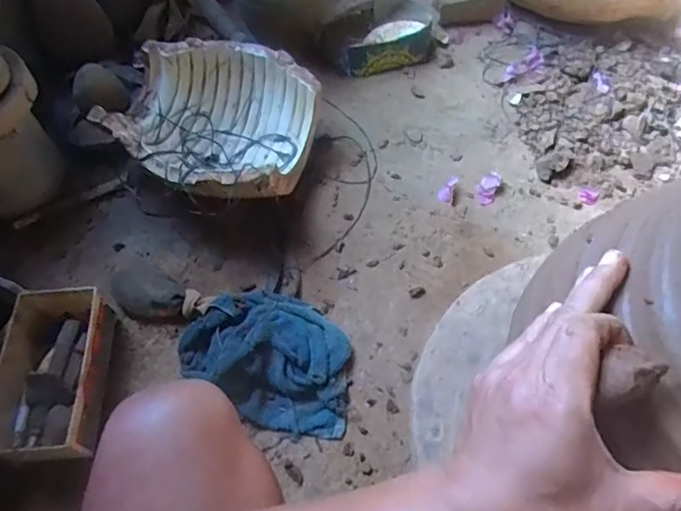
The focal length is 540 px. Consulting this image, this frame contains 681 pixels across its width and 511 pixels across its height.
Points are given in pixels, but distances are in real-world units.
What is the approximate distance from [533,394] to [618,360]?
45 millimetres

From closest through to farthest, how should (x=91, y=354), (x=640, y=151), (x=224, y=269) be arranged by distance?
(x=91, y=354) < (x=224, y=269) < (x=640, y=151)

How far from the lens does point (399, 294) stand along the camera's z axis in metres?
0.910

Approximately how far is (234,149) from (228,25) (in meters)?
0.355

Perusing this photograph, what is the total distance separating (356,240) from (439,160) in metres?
0.240

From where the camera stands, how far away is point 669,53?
114.4 cm

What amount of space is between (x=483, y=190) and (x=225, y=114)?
1.682 feet

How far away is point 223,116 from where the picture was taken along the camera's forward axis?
1.039 m

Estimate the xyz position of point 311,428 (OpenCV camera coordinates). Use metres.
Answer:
(-0.043, 0.257, 0.800)

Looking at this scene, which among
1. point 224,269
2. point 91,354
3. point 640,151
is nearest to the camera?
point 91,354

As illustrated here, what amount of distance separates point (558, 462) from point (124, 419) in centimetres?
30.1

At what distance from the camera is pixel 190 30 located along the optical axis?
115.5cm

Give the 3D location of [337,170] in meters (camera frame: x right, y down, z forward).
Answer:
(-0.007, -0.161, 1.019)

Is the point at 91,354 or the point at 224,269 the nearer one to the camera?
the point at 91,354

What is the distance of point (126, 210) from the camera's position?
0.993m

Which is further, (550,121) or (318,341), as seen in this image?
(550,121)

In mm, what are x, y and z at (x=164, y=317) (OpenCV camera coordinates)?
(-288, 102, 877)

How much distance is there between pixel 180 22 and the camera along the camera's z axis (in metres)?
1.140

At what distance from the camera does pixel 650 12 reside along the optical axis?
1.101 meters

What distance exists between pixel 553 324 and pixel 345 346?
57.1cm

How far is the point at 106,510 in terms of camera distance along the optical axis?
0.375 m

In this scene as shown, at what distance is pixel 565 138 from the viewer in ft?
3.418
